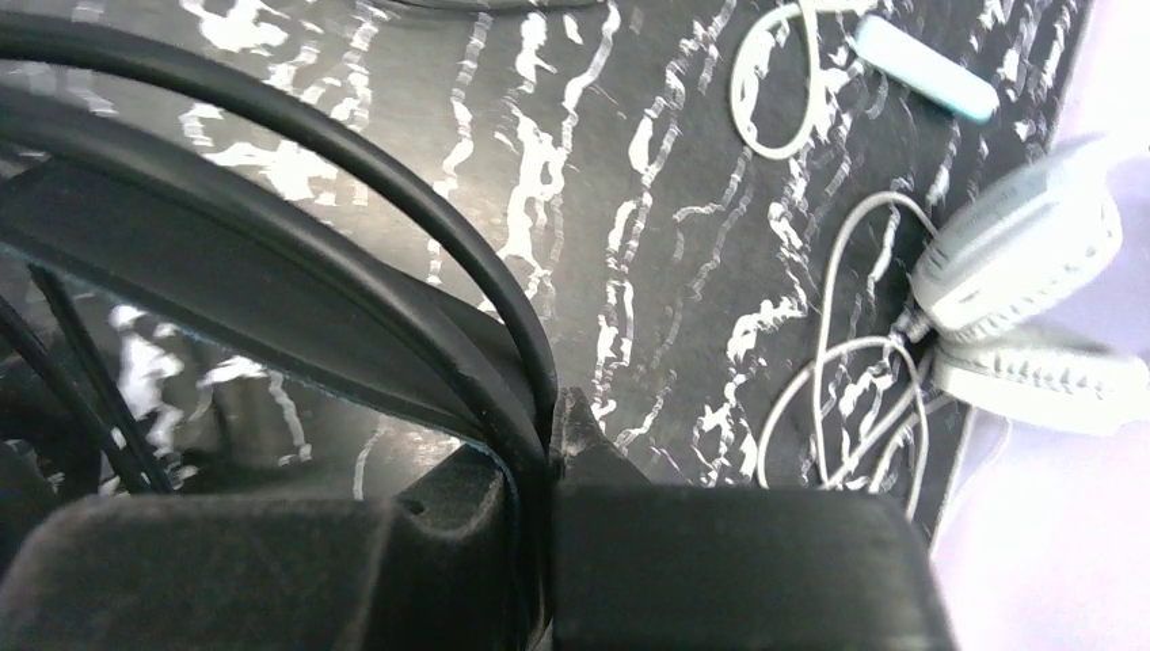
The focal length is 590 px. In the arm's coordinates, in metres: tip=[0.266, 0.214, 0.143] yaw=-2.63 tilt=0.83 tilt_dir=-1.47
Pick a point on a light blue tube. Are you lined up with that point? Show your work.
Light blue tube: at (888, 48)
Spot straight below the gripper: (437, 336)
Gap right in the image ≈ 0.274 m
Gap up in the image ≈ 0.161 m
Image right, in the arm's axes = (cos(yaw), sin(yaw)) = (cos(-2.63), sin(-2.63)) = (-0.872, -0.490)
Image up, in the arm's axes = (-sin(yaw), cos(yaw)) = (0.490, -0.872)
Move = gap right * image right + gap up * image up = 0.274 * (-0.872, -0.490) + 0.161 * (0.490, -0.872) = (-0.160, -0.275) m
New position = tip + move = (0.266, 0.214) + (-0.160, -0.275) = (0.106, -0.061) m
Distance to move = sqrt((-0.160)^2 + (-0.275)^2) = 0.318 m
Lined up (within 0.02 m)? 0.318 >= 0.02, so no
